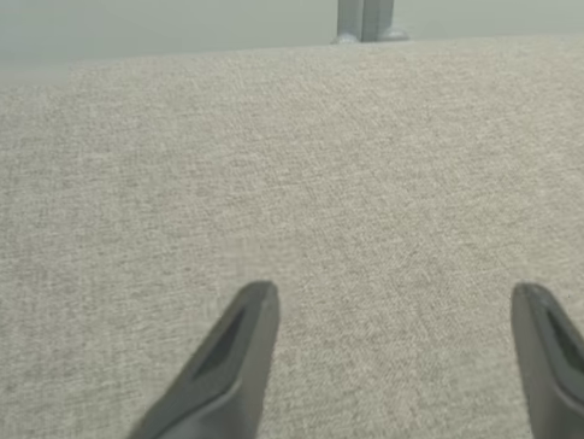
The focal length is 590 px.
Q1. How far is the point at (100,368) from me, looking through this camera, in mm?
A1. ~137 mm

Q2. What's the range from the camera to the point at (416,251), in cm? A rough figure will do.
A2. ~16 cm

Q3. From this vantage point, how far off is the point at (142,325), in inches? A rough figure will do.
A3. ~6 in

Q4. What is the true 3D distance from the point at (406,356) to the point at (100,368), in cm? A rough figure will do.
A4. ~7 cm

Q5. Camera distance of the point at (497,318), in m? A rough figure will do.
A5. ~0.15 m

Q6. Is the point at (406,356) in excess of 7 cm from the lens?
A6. yes

